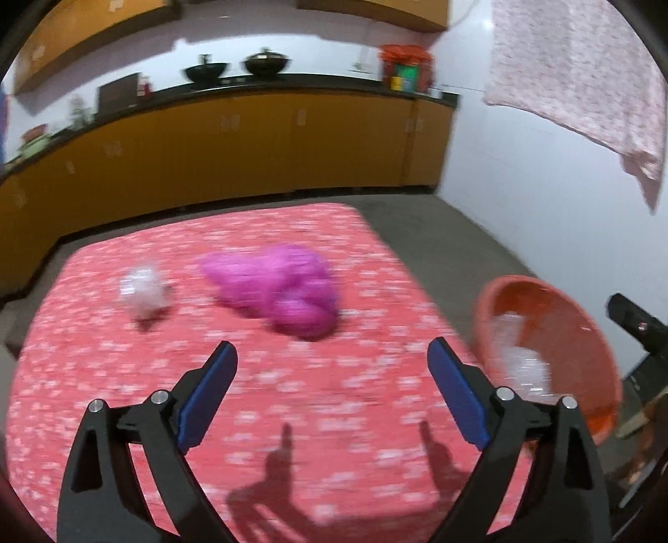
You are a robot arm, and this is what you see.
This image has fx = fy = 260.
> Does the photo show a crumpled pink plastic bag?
Yes
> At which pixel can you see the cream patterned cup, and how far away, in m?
Not in the image
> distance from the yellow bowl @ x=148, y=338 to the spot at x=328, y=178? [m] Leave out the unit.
Not in frame
